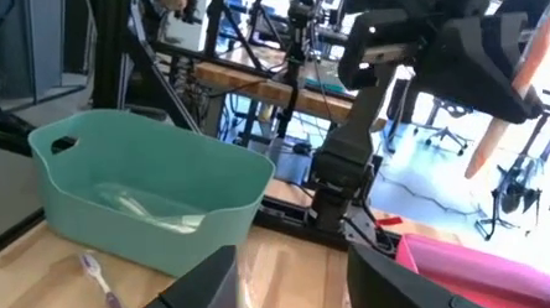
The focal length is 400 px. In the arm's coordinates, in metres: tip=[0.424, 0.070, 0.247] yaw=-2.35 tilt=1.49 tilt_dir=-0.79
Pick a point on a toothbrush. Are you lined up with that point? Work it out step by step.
Toothbrush: pixel (89, 264)
Spot straight below the gripper: below the image
Gap right in the image ~ -0.164 m
Gap up in the image ~ 0.284 m
Image right, in the arm's axes = (cos(yaw), sin(yaw)) = (cos(-2.35), sin(-2.35)) = (-0.703, -0.711)
Image up, in the arm's axes = (-sin(yaw), cos(yaw)) = (0.711, -0.703)
Move = gap right * image right + gap up * image up = -0.164 * (-0.703, -0.711) + 0.284 * (0.711, -0.703) = (0.317, -0.083) m
Target = tip + move = (0.424, 0.070) + (0.317, -0.083) = (0.741, -0.013) m
Distance to move = sqrt(0.317**2 + (-0.083)**2) = 0.328 m
Lined up (within 0.02 m)? 0.328 >= 0.02, so no
